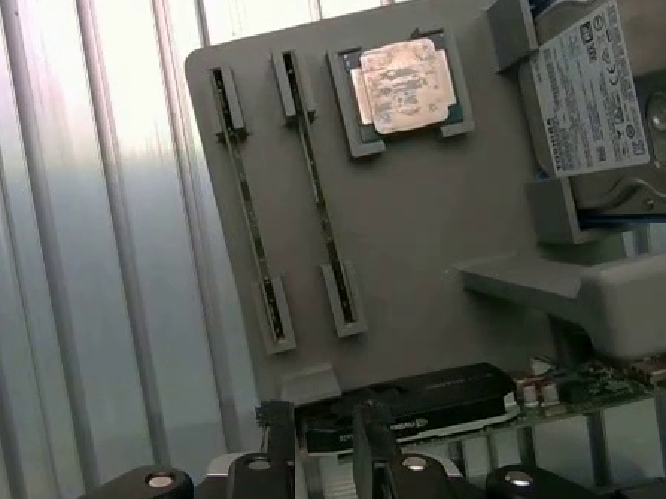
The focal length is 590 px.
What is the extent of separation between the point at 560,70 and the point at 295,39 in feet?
0.425

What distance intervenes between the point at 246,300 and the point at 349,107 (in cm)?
11.2

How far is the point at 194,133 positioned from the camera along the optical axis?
12.11 inches

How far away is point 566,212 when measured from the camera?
283mm

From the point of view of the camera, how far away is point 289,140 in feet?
0.992

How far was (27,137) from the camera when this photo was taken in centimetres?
30.0

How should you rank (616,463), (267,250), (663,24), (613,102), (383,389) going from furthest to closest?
(616,463)
(267,250)
(383,389)
(613,102)
(663,24)

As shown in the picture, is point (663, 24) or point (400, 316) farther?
point (400, 316)

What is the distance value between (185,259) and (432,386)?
142 mm

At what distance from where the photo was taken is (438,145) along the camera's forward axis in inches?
12.19

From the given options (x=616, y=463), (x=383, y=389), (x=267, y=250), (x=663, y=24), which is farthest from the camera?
(x=616, y=463)

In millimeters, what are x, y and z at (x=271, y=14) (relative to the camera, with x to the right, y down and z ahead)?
(-33, -125, 308)

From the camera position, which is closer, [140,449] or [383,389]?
[383,389]

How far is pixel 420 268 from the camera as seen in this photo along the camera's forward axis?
312 mm

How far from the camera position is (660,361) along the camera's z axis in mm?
255

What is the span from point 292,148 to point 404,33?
3.30 inches

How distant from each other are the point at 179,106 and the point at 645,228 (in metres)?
0.265

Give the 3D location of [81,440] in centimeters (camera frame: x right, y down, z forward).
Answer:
(-13.5, 10.3, 30.7)

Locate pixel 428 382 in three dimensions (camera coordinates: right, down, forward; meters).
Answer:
(0.044, 0.061, 0.276)

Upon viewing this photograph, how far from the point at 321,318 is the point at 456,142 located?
116 mm

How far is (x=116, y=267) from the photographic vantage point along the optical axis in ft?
1.004

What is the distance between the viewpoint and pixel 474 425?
243 millimetres

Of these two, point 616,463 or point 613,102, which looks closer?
point 613,102
